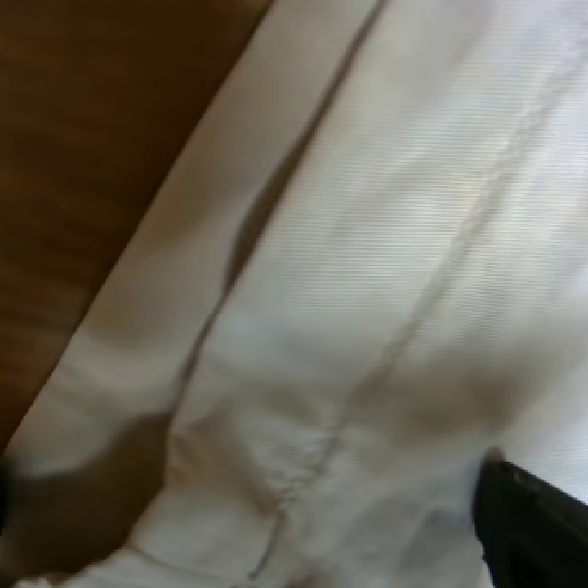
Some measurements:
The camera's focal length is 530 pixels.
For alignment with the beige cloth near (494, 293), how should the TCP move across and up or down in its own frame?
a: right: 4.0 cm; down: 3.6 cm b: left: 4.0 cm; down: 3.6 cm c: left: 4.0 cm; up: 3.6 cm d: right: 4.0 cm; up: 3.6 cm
d
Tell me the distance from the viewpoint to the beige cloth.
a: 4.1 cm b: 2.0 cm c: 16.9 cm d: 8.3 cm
d
